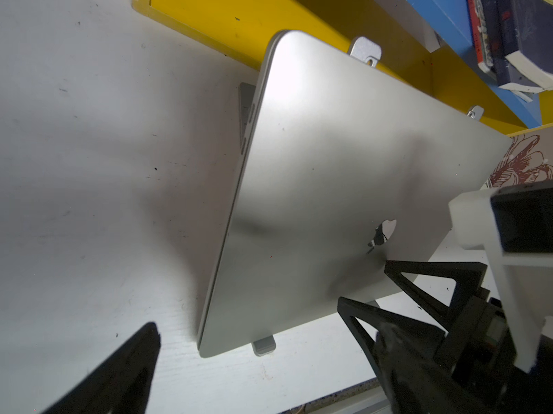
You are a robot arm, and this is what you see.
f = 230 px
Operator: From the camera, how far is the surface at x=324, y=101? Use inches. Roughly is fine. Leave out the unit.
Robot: 4
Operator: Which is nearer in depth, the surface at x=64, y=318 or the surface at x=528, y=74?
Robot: surface at x=64, y=318
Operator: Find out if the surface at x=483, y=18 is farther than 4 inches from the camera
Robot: yes
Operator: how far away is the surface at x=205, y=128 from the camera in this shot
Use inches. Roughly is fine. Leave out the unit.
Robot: 9
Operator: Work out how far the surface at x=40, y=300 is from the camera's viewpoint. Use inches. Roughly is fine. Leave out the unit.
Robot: 6
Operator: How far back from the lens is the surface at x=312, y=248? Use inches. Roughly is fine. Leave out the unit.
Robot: 7
